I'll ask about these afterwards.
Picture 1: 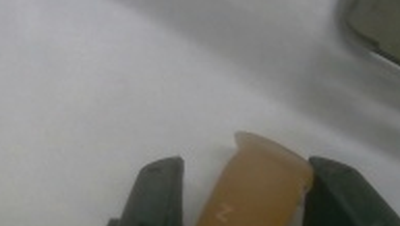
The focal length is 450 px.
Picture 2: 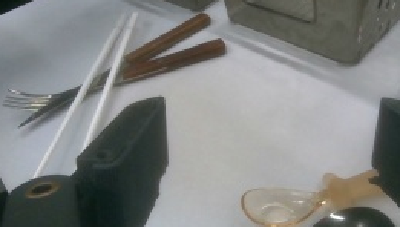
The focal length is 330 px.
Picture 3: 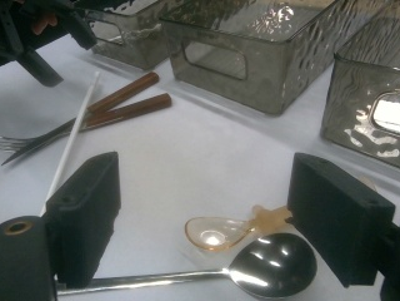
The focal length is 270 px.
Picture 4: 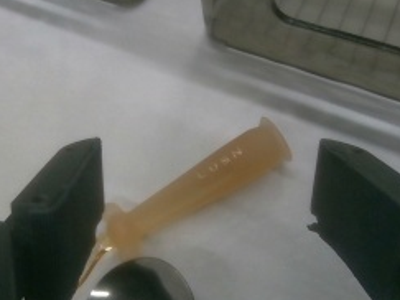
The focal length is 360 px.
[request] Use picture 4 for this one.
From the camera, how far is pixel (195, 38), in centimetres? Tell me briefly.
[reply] Looking through the camera, pixel (195, 38) is about 17.9 cm away.
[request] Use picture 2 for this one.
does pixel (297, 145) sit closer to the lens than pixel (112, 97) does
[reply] Yes
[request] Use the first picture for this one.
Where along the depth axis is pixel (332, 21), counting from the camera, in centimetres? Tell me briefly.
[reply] Pixel (332, 21) sits 12.2 cm from the camera.
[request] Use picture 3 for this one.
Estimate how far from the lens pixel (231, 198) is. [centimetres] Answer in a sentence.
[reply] The distance between the camera and pixel (231, 198) comes out to 21.5 cm.
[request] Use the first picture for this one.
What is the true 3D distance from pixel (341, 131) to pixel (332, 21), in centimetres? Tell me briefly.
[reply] Going straight from pixel (341, 131) to pixel (332, 21) covers 3.0 cm.
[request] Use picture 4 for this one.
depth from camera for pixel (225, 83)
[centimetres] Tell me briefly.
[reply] The camera sees pixel (225, 83) at a depth of 17.0 cm.
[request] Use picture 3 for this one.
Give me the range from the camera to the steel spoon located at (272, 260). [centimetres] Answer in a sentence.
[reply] The camera is separated from the steel spoon located at (272, 260) by 15.7 cm.
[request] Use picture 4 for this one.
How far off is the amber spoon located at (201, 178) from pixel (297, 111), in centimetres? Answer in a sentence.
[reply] The amber spoon located at (201, 178) lies at a distance from pixel (297, 111) of about 5.4 cm.
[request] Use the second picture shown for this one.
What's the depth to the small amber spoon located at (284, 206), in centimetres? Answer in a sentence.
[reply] In camera coordinates, the small amber spoon located at (284, 206) has a depth of 19.6 cm.
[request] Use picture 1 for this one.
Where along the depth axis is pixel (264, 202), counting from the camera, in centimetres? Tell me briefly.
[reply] The distance from the camera to pixel (264, 202) is 8.7 cm.
